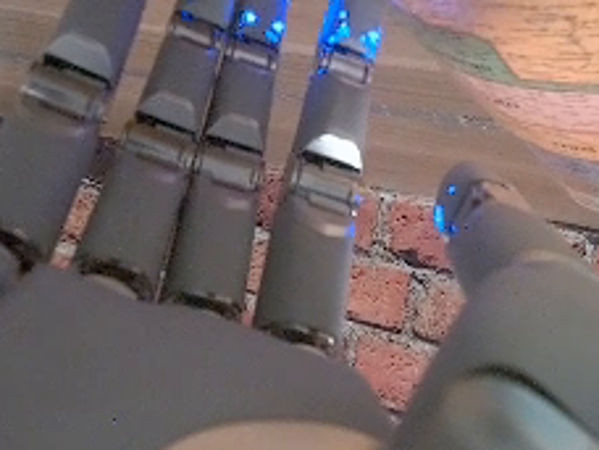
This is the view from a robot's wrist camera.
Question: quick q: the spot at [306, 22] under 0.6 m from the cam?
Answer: Yes.

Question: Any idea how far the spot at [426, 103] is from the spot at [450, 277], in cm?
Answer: 29 cm.

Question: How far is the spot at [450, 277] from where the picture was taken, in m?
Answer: 0.62 m.

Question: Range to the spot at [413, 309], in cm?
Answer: 62 cm.

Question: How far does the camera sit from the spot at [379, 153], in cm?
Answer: 50 cm.

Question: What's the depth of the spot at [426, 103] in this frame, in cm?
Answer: 36 cm.

